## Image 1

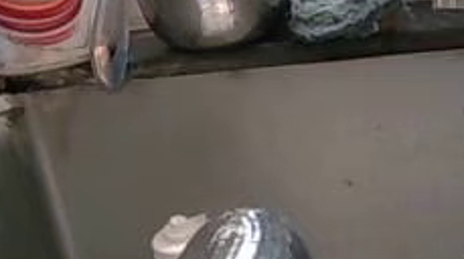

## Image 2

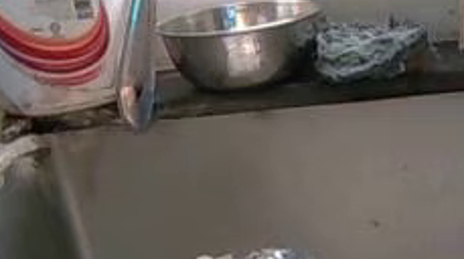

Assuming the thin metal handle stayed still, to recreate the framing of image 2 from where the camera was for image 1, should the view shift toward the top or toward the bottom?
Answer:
Toward the top
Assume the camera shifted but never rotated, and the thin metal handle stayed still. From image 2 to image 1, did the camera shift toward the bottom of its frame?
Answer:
Yes
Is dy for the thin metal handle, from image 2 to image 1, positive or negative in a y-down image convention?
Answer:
Negative
